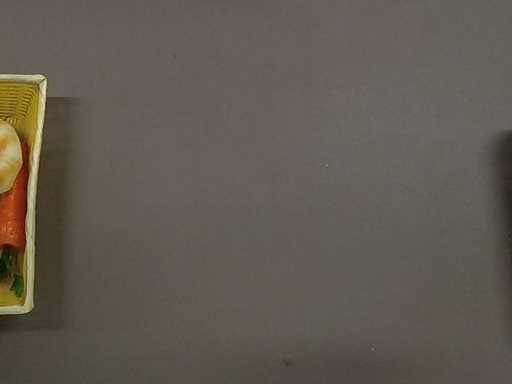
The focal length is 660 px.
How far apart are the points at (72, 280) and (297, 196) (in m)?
0.318
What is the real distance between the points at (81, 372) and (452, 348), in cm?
48.2
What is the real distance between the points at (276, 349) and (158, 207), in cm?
23.9
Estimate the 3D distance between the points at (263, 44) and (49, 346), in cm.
49.4
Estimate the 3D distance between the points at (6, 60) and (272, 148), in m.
0.381
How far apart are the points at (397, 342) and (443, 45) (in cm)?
40.7
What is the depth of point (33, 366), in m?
0.848
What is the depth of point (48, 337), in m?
0.853
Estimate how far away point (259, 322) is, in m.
0.854
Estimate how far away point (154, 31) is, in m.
0.911
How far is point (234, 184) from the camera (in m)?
0.884
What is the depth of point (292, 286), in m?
0.862
